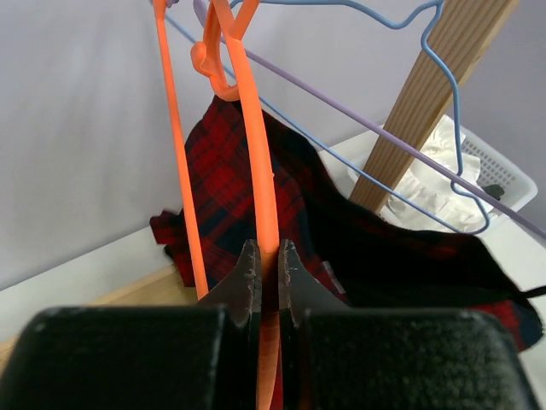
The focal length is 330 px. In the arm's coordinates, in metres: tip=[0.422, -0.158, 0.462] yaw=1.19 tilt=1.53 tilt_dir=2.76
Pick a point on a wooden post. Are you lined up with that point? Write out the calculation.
Wooden post: at (469, 25)
Going straight down, the gripper lands at: (269, 249)
Gap right in the image ≈ 0.161 m
Gap up in the image ≈ 0.208 m
Image right, in the arm's axes = (cos(yaw), sin(yaw)) = (cos(1.19), sin(1.19)) = (0.372, 0.928)
Image up, in the arm's axes = (-sin(yaw), cos(yaw)) = (-0.928, 0.372)
Move = gap right · image right + gap up · image up = 0.161 · (0.372, 0.928) + 0.208 · (-0.928, 0.372) = (-0.133, 0.227) m
Goal = tip + move = (0.422, -0.158) + (-0.133, 0.227) = (0.289, 0.069) m
Length of the move = √((-0.133)² + 0.227²) = 0.263 m
Lined up (within 0.02 m)? 0.263 ≥ 0.02, so no
